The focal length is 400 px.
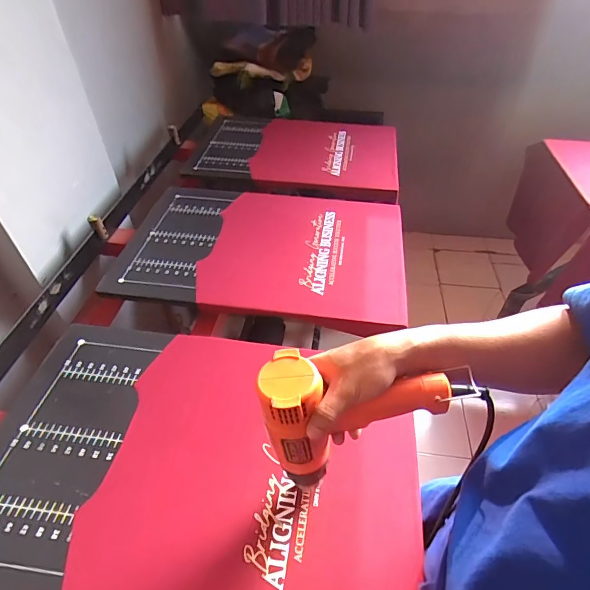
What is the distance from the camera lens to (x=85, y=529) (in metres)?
0.481

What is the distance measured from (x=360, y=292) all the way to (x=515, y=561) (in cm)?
55.7

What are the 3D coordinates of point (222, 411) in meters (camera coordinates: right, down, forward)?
(-0.111, 0.180, 0.612)

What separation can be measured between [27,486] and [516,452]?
1.905 ft

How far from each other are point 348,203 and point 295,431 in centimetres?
76.0

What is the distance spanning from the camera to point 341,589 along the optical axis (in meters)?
0.442

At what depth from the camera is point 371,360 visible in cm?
37.2

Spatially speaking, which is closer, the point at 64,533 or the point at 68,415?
the point at 64,533

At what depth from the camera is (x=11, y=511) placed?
1.637 feet

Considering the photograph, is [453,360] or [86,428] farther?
[86,428]

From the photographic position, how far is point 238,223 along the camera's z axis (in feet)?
3.166

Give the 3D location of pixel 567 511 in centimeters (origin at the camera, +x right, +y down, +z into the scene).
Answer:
(18.0, 14.3, 25.5)

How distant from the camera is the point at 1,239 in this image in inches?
28.98

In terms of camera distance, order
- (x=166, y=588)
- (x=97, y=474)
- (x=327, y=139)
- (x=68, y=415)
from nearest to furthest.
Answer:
(x=166, y=588) < (x=97, y=474) < (x=68, y=415) < (x=327, y=139)

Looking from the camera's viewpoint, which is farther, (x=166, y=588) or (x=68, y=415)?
(x=68, y=415)

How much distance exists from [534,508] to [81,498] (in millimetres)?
513

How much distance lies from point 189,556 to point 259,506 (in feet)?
0.316

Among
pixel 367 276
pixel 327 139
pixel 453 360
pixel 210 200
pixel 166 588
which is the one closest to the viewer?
pixel 453 360

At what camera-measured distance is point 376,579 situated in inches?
17.79

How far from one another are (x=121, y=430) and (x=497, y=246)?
2407 millimetres

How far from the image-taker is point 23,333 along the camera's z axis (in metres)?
0.707

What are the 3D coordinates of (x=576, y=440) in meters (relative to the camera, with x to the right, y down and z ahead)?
(0.199, 0.103, 0.274)

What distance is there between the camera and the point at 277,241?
90.4cm
